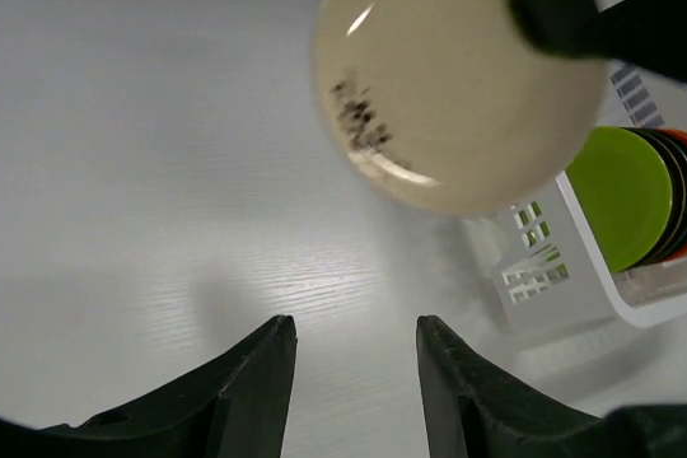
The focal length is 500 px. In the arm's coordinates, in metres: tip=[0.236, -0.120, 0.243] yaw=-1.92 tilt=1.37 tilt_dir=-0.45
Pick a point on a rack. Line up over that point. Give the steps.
Rack: pixel (542, 275)
Spot straight below the gripper: (216, 430)
Error right in the image ≈ 0.244 m
Error up in the image ≈ 0.134 m
Image right, in the arm's axes = (cos(yaw), sin(yaw)) = (cos(-1.92), sin(-1.92)) = (-0.342, -0.940)
Image up, in the arm's axes = (-sin(yaw), cos(yaw)) = (0.940, -0.342)
Move = error right × image right + error up × image up = 0.244 × (-0.342, -0.940) + 0.134 × (0.940, -0.342) = (0.043, -0.275) m
Goal = tip + move = (0.236, -0.120) + (0.043, -0.275) = (0.279, -0.395) m
Distance to move = √(0.043² + (-0.275)²) = 0.278 m
Lined up before the move (within 0.02 m)? 0.278 ≥ 0.02, so no
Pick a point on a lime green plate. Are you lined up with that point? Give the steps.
Lime green plate: pixel (618, 196)
Spot straight below the gripper: (216, 430)
Error right in the image ≈ 0.328 m
Error up in the image ≈ 0.221 m
Image right, in the arm's axes = (cos(yaw), sin(yaw)) = (cos(-1.92), sin(-1.92)) = (-0.342, -0.940)
Image up, in the arm's axes = (-sin(yaw), cos(yaw)) = (0.940, -0.342)
Move = error right × image right + error up × image up = 0.328 × (-0.342, -0.940) + 0.221 × (0.940, -0.342) = (0.096, -0.384) m
Goal = tip + move = (0.236, -0.120) + (0.096, -0.384) = (0.332, -0.504) m
Distance to move = √(0.096² + (-0.384)²) = 0.396 m
Lined up (within 0.02 m)? 0.396 ≥ 0.02, so no
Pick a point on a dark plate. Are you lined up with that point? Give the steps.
Dark plate: pixel (683, 192)
Spot straight below the gripper: (216, 430)
Error right in the image ≈ 0.366 m
Error up in the image ≈ 0.213 m
Image right, in the arm's axes = (cos(yaw), sin(yaw)) = (cos(-1.92), sin(-1.92)) = (-0.342, -0.940)
Image up, in the arm's axes = (-sin(yaw), cos(yaw)) = (0.940, -0.342)
Move = error right × image right + error up × image up = 0.366 × (-0.342, -0.940) + 0.213 × (0.940, -0.342) = (0.075, -0.417) m
Goal = tip + move = (0.236, -0.120) + (0.075, -0.417) = (0.311, -0.537) m
Distance to move = √(0.075² + (-0.417)²) = 0.424 m
Lined up (within 0.02 m)? 0.424 ≥ 0.02, so no
